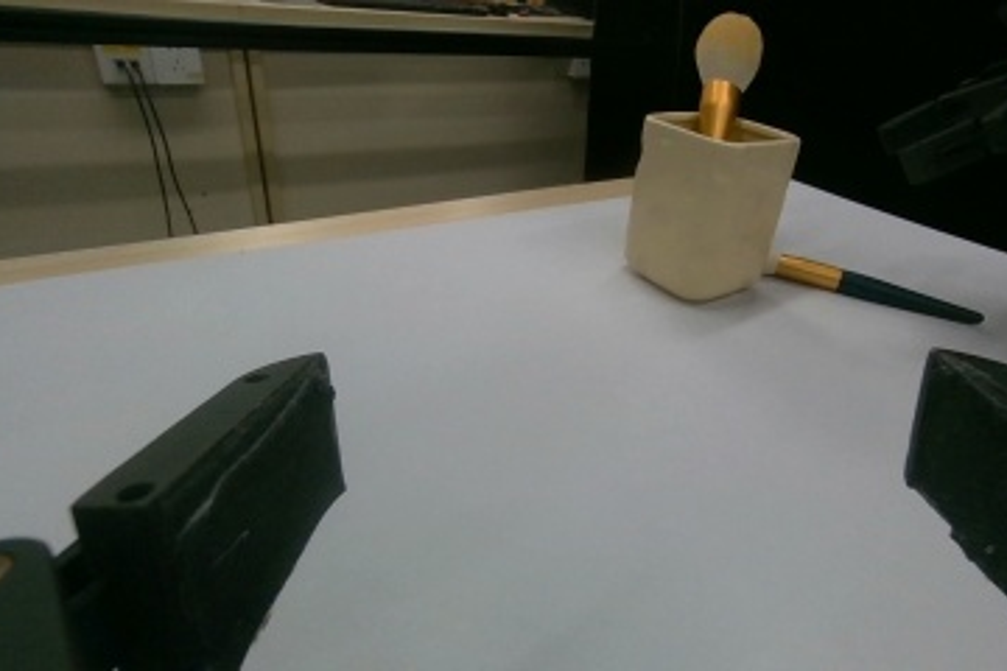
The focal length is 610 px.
For a grab at the centre of this view, which way should the robot correct to get the cream square cup, left or right?
right

If the camera were level and pointing due south, would the cream square cup be toward the west or east?
west

